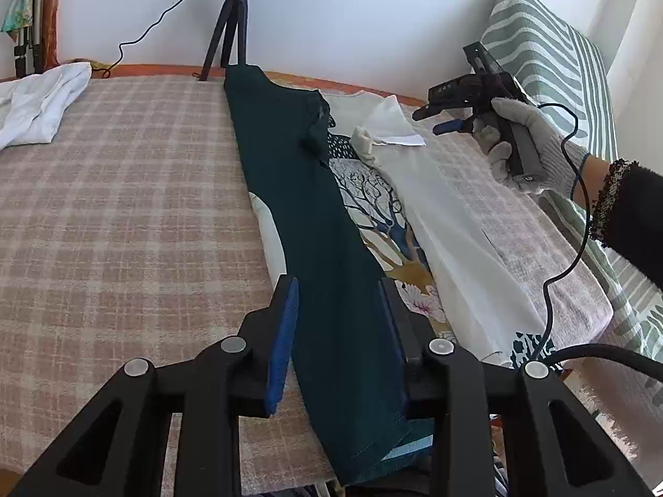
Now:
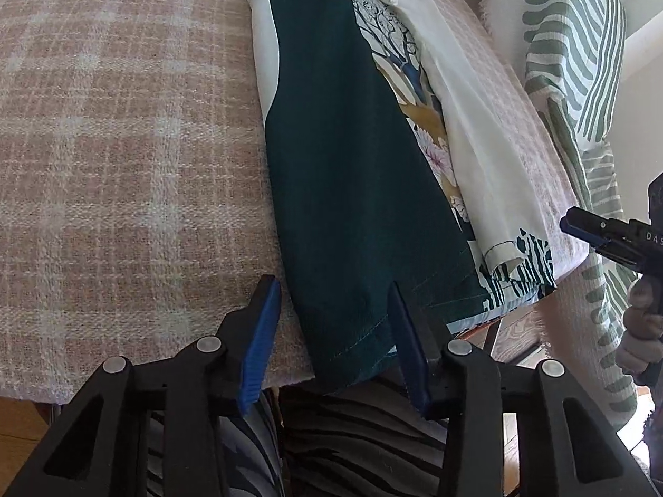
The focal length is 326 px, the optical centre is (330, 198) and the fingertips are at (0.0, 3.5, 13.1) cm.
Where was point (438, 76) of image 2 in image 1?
[421, 228]
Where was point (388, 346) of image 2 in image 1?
[386, 451]
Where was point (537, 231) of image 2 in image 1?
[535, 328]
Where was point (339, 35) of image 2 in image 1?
[330, 223]
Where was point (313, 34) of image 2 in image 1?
[309, 232]
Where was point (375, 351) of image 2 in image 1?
[378, 452]
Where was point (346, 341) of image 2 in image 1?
[353, 451]
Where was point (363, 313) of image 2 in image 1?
[367, 429]
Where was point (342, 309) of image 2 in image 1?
[351, 427]
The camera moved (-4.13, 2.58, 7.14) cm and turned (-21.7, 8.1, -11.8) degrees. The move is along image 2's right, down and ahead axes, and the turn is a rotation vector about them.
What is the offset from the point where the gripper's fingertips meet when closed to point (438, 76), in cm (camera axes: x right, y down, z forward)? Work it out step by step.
In image 1: (421, 228)
Lens distortion: too large to triangulate
Depth ≈ 25.8 cm
Right of the camera ≈ 9.4 cm
Down from the camera ≈ -10.7 cm
Offset = (right, down, depth) − fingertips = (9.4, -10.7, 25.8) − (0.0, 3.5, 13.1) = (9.4, -14.2, 12.7) cm
Between the fingers? no
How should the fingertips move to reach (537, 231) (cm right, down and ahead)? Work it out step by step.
In image 1: (535, 328)
Lens distortion: significant, but it mostly cancels in the depth
Without the rotation = (535, 328) rotated by (21.7, -8.1, 11.8) degrees = (447, 223)
Shift in x = 447 − 537 = -90 px
Pixels from centre = 447 − 330 = 117 px
Depth = (focal length × move right − pixels from centre × move ahead) / shift = (326 × (-4.13) − 117 × 7.14) / (-90) = (-1346.38 − 835.38) / (-90) = -2181.76 / (-90) = 24.2 cm
Right of the camera ≈ 18.2 cm
Down from the camera ≈ 2.9 cm
Offset = (right, down, depth) − fingertips = (18.2, 2.9, 24.2) − (0.0, 3.5, 13.1) = (18.2, -0.6, 11.1) cm
Between the fingers? no
